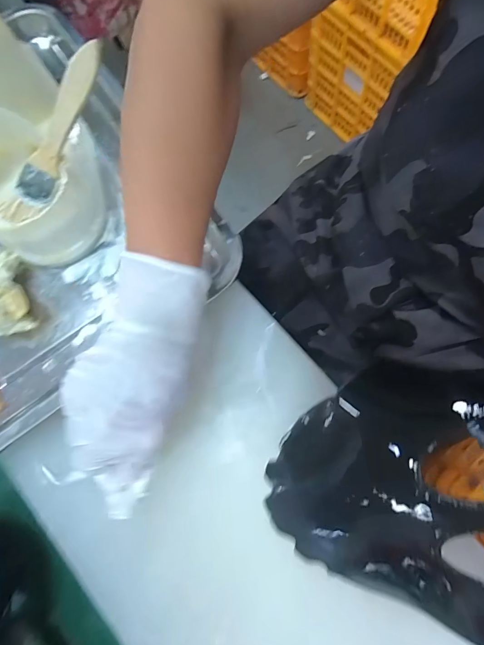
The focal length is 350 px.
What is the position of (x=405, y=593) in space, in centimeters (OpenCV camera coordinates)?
(10.0, 16.5, 20.2)

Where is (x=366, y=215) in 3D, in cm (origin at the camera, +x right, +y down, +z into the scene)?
(13.2, -11.1, 35.1)

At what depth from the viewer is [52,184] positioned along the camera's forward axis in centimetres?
29.2

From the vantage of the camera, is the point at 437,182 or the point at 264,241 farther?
the point at 264,241

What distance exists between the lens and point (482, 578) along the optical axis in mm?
165

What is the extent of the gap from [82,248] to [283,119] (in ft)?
3.769

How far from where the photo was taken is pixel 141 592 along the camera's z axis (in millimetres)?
271

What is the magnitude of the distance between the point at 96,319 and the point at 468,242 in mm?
304

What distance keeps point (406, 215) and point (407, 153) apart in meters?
0.047

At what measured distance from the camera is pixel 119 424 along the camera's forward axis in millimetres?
228

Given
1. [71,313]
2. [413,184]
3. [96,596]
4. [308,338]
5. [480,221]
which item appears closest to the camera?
[480,221]

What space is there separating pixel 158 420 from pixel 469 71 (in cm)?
26.4

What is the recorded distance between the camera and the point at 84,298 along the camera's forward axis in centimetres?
33.0

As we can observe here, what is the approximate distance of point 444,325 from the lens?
313 millimetres

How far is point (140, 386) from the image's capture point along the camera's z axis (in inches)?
9.26

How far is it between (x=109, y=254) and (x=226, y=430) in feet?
0.622

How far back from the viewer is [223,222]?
12.15 inches

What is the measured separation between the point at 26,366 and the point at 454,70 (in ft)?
1.223

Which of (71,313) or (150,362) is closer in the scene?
(150,362)

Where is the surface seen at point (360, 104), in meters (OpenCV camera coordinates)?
(0.373, -0.673, 1.046)

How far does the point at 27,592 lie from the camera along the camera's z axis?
32.1 cm

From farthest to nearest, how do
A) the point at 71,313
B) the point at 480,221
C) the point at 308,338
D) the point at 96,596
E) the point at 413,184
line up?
the point at 308,338, the point at 71,313, the point at 96,596, the point at 413,184, the point at 480,221

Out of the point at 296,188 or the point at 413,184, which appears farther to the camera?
the point at 296,188
